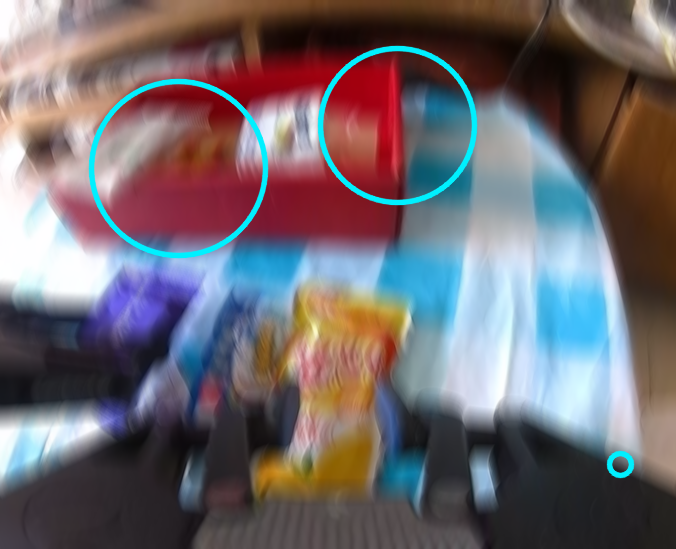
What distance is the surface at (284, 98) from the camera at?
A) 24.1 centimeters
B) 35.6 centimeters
B

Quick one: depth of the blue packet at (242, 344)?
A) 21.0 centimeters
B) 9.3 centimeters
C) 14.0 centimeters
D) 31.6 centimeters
A

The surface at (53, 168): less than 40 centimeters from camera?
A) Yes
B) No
B

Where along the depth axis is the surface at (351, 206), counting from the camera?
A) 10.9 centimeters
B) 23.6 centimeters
B

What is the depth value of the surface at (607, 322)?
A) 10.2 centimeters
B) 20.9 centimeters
B

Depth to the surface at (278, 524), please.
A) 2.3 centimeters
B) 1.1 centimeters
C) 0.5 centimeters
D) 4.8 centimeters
D

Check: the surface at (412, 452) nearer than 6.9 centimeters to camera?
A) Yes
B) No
B

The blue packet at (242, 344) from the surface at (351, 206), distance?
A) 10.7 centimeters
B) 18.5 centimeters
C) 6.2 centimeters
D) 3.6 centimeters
A

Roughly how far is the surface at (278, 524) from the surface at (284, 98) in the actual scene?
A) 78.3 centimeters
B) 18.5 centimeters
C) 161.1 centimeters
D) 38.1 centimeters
D

